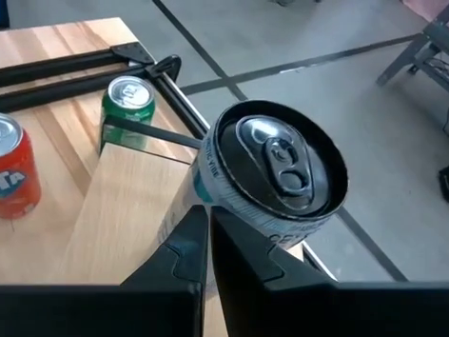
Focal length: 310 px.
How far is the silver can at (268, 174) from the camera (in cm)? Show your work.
Actual size ≈ 6.2 cm
Endpoints: (188, 171), (347, 178)
Size in the image = √((347 - 188)² + (178 - 171)²) = 159 px
Depth = focal length × actual size / size in the image = 310 × 6.2 / 159 = 12.1 cm
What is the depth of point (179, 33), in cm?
219.0
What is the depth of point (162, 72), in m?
0.56
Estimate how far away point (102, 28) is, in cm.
61.9
